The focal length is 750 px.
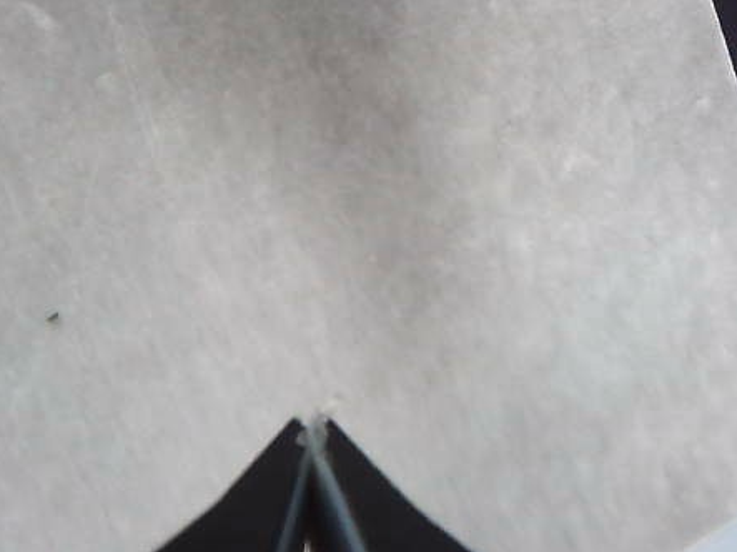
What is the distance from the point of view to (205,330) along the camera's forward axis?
1.075ft

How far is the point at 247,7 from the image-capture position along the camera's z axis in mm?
334

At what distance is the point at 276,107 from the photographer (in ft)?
1.113

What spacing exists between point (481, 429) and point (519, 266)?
8.4 cm

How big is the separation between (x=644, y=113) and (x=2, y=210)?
1.055ft

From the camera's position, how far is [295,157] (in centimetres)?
34.3

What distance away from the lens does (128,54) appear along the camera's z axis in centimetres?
31.5

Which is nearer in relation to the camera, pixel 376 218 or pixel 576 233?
pixel 376 218

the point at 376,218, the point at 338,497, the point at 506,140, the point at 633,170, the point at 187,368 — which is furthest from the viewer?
the point at 633,170

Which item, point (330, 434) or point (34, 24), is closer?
point (330, 434)

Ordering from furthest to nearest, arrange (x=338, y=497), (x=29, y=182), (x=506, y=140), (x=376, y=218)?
(x=506, y=140), (x=376, y=218), (x=29, y=182), (x=338, y=497)

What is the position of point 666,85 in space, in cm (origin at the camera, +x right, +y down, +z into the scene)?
(15.9, -10.2, 41.7)

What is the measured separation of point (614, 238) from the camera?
15.95 inches

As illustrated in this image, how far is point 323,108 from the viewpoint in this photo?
34.7cm

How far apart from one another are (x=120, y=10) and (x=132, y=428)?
0.582ft

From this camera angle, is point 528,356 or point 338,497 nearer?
point 338,497

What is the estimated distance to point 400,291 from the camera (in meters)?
0.363

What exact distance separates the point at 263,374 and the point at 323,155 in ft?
0.345

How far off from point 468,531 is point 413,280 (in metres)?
0.128

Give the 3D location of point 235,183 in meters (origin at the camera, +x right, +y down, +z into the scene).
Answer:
(-0.059, -0.041, 0.332)

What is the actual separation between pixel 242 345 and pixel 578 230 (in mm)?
185

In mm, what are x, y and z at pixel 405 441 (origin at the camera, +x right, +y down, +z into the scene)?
(18, 80, 363)

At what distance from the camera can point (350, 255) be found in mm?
353
